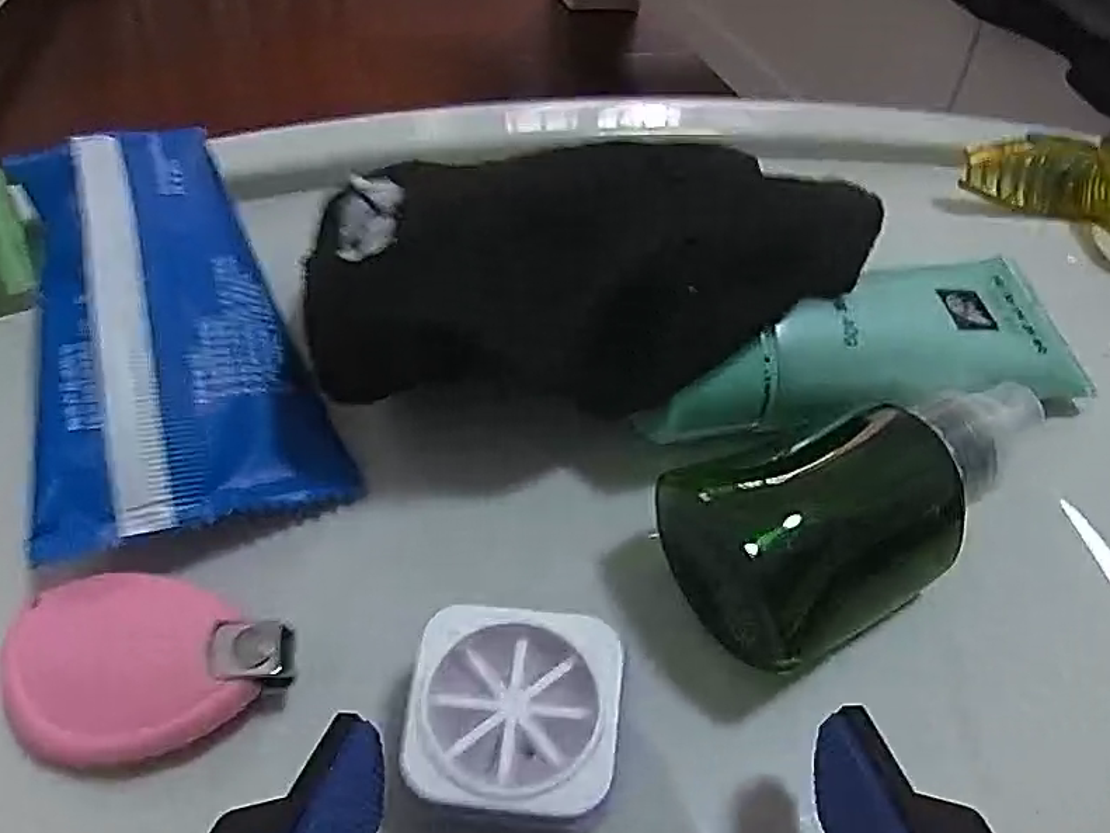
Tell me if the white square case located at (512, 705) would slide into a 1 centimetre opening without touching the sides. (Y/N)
N.
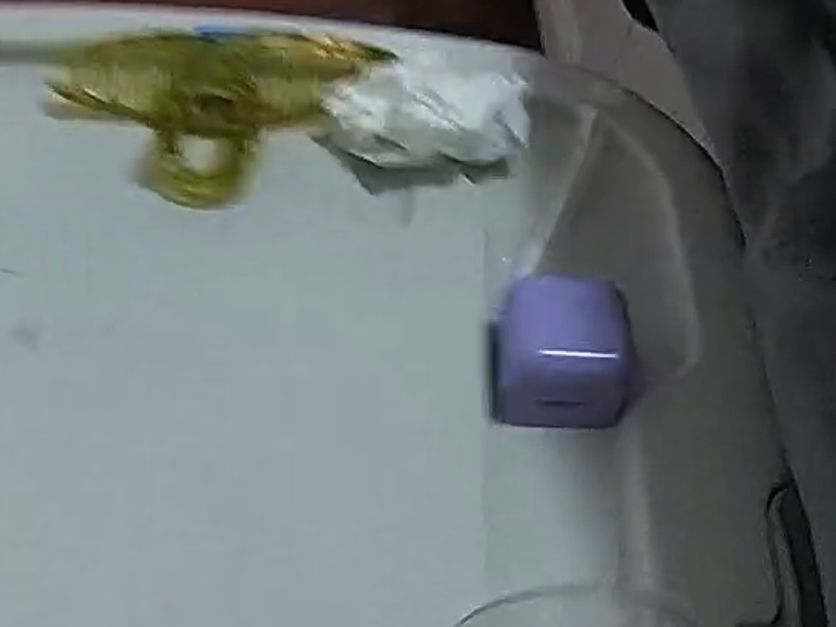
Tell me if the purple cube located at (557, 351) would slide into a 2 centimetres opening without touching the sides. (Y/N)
N.
